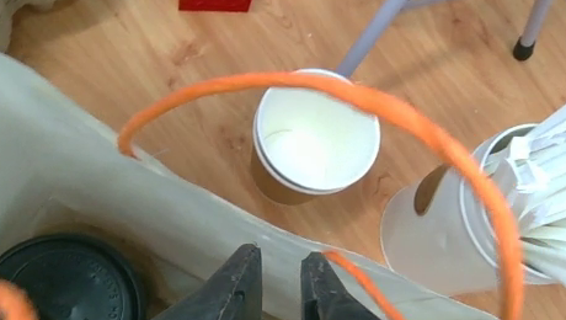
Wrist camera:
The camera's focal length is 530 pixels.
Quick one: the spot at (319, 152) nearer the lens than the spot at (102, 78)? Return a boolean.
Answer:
True
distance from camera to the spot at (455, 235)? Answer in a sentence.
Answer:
The scene depth at the spot at (455, 235) is 34.9 cm.
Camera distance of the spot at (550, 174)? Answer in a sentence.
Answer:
The scene depth at the spot at (550, 174) is 31.3 cm.
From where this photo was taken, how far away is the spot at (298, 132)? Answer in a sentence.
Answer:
Along the camera's viewing axis, the spot at (298, 132) is 36.0 cm out.
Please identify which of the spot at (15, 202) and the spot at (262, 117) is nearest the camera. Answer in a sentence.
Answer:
Of the spot at (15, 202) and the spot at (262, 117), the camera is closer to the spot at (15, 202).
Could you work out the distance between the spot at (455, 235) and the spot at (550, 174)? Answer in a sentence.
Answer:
The spot at (455, 235) and the spot at (550, 174) are 7.2 cm apart.
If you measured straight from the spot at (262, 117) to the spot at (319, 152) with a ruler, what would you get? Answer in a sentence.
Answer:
The spot at (262, 117) and the spot at (319, 152) are 4.4 cm apart.
